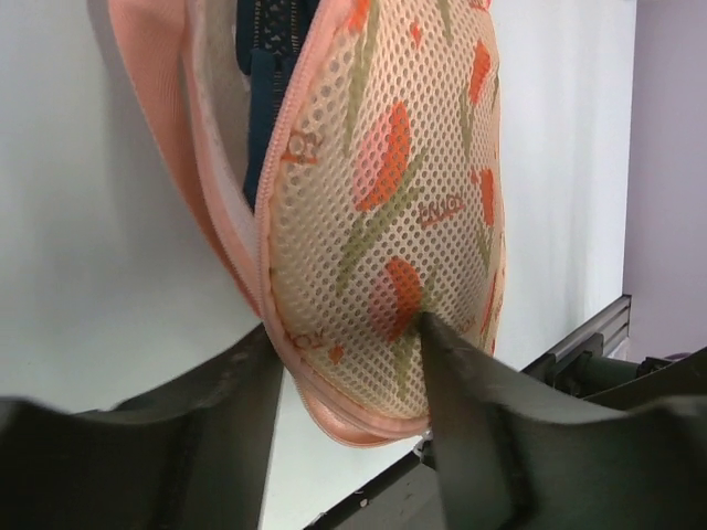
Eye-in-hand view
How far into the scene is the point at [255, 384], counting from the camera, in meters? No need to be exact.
0.10 m
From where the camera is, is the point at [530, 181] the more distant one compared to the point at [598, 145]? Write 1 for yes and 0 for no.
0
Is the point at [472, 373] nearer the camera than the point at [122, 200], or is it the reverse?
the point at [472, 373]
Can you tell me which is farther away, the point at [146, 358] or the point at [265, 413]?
the point at [146, 358]
